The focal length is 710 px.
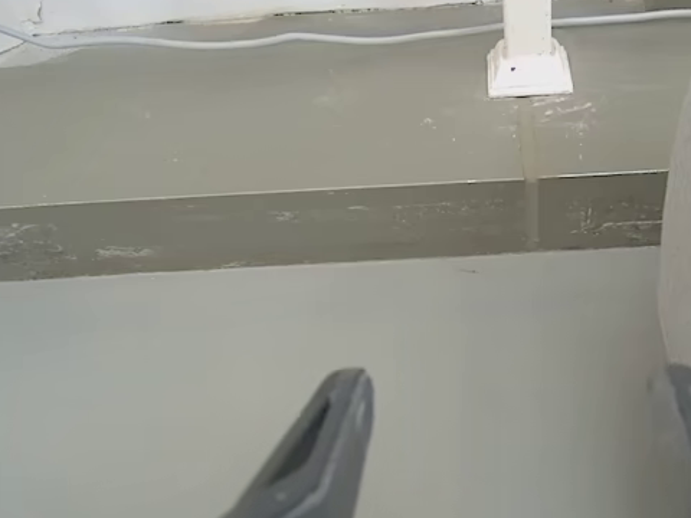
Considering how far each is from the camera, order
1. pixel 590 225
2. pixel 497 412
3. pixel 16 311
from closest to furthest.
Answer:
pixel 497 412, pixel 590 225, pixel 16 311

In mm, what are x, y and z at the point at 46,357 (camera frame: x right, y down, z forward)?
(-225, 78, 588)

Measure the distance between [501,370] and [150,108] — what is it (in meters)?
0.420

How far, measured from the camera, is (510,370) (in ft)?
1.570

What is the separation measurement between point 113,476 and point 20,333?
186mm

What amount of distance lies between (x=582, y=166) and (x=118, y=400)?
1.253ft

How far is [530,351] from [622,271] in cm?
10.9

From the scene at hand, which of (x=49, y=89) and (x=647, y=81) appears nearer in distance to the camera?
(x=647, y=81)

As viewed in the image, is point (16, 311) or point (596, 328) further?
point (16, 311)

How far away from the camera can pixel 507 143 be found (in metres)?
0.563

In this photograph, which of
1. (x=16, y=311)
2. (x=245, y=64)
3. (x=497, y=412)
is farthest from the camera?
(x=245, y=64)

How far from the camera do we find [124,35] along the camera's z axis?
2.788ft

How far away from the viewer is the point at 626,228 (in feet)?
1.750

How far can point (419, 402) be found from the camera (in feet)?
1.559

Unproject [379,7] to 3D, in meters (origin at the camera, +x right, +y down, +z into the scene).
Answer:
(0.041, -0.273, 0.808)

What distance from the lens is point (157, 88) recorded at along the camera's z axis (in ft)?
2.417

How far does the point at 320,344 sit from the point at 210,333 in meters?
0.091

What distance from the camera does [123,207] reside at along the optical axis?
601mm

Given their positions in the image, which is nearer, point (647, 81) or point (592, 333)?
point (592, 333)

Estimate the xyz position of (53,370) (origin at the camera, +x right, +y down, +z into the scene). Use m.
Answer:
(-0.216, 0.087, 0.576)

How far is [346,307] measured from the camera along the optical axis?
0.559 metres

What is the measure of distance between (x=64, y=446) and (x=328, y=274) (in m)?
0.227

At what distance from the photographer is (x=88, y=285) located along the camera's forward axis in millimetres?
644
